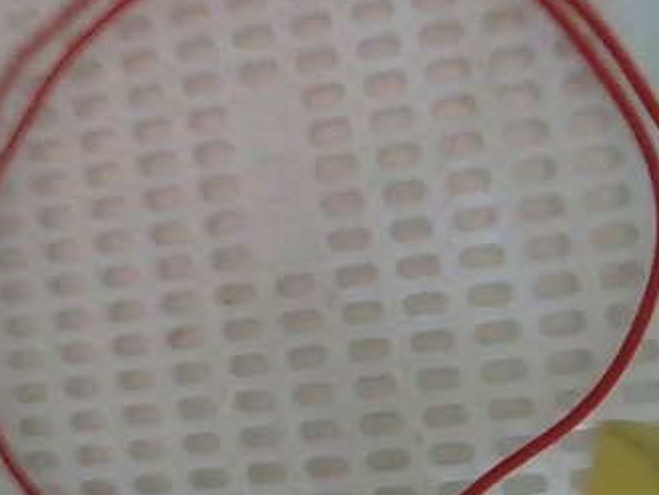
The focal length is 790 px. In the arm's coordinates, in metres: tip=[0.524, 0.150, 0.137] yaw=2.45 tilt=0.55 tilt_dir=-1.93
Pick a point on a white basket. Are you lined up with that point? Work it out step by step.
White basket: at (314, 244)
Spot straight below the gripper: (309, 329)
Offset right in the image ~ 0.001 m
Offset up in the image ~ 0.023 m
Image right, in the arm's axes = (cos(yaw), sin(yaw)) = (cos(2.45), sin(2.45)) = (-0.770, 0.638)
Image up, in the arm's axes = (-sin(yaw), cos(yaw)) = (-0.638, -0.770)
Move = offset right * image right + offset up * image up = 0.001 * (-0.770, 0.638) + 0.023 * (-0.638, -0.770) = (-0.015, -0.017) m
Target = tip + move = (0.524, 0.150) + (-0.015, -0.017) = (0.509, 0.133) m
Length of the move = sqrt((-0.015)**2 + (-0.017)**2) = 0.023 m
Lined up (within 0.02 m)? 0.023 >= 0.02, so no
